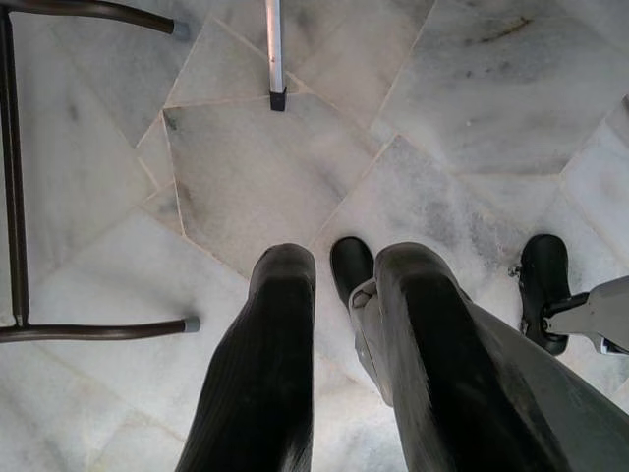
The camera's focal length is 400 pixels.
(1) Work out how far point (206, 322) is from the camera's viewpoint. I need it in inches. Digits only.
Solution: 25.7
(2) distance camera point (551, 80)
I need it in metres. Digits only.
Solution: 0.635
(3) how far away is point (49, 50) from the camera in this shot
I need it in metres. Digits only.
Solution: 0.637
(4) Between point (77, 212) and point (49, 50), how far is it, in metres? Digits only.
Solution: 0.266
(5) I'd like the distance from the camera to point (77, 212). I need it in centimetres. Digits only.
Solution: 64.5
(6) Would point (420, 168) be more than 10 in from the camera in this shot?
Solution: Yes.
